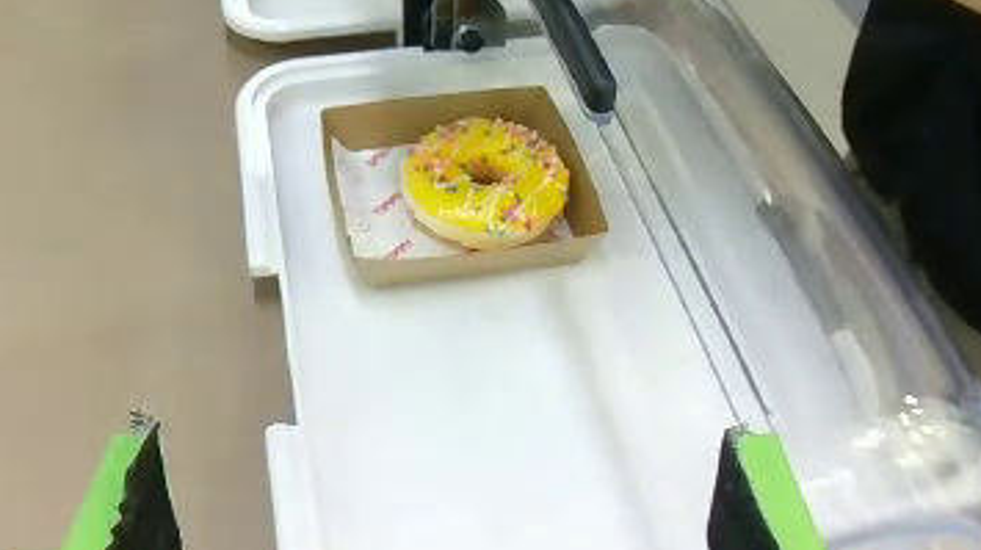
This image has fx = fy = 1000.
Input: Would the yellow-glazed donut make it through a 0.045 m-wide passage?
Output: No
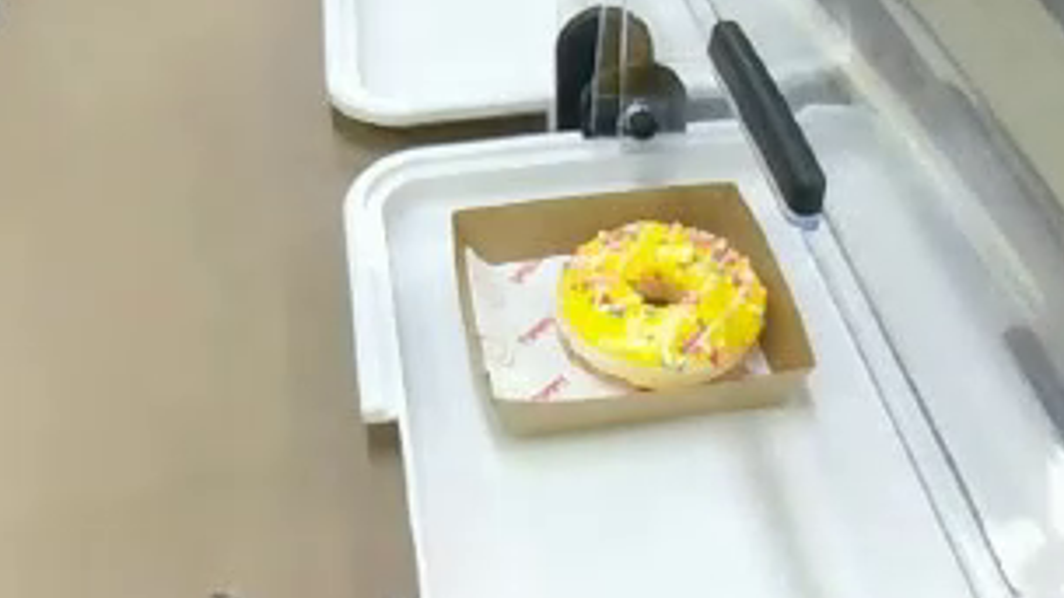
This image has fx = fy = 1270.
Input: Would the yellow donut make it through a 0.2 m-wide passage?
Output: Yes
